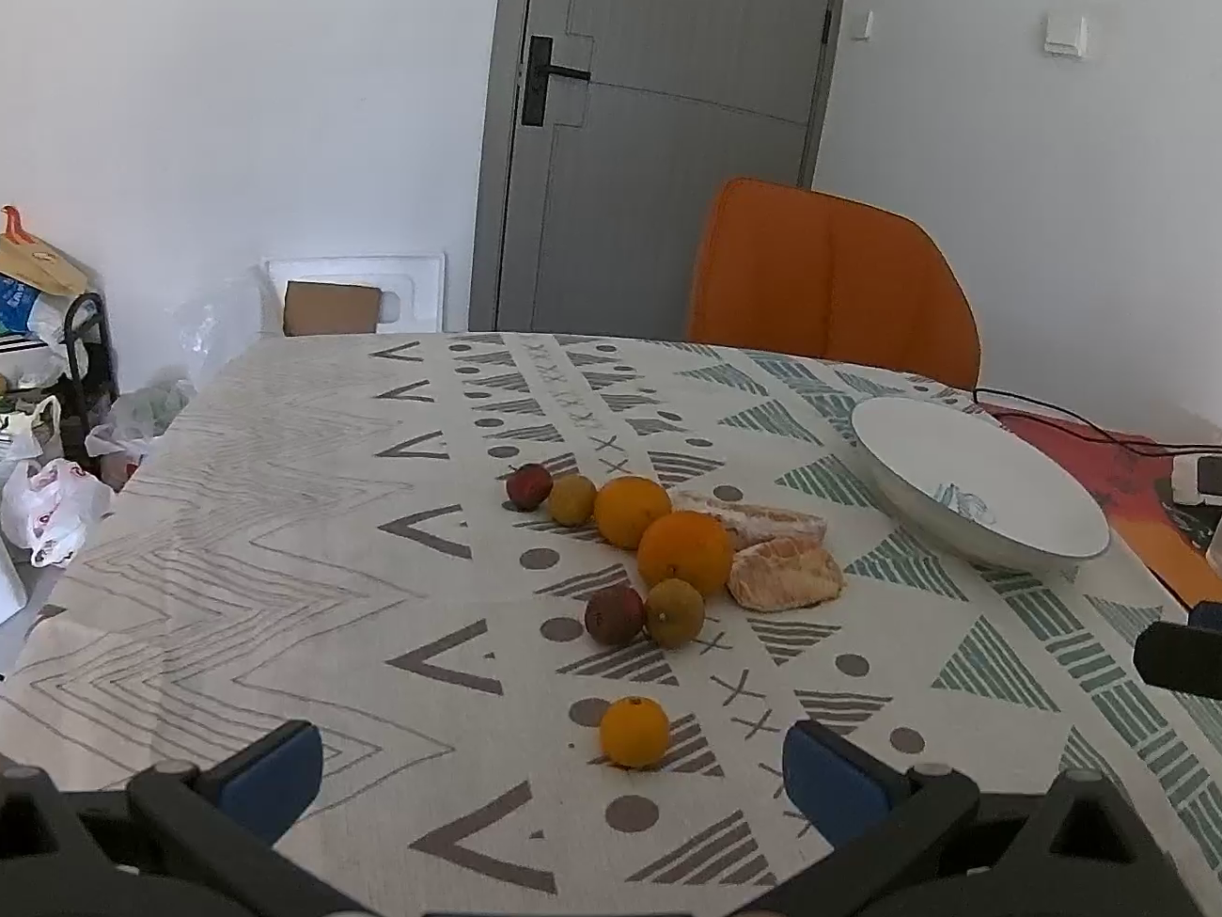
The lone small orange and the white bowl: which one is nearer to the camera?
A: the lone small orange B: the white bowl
A
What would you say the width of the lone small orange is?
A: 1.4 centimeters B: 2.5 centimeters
B
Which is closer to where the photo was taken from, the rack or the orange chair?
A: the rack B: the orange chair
B
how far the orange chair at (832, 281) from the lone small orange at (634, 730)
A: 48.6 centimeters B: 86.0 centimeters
B
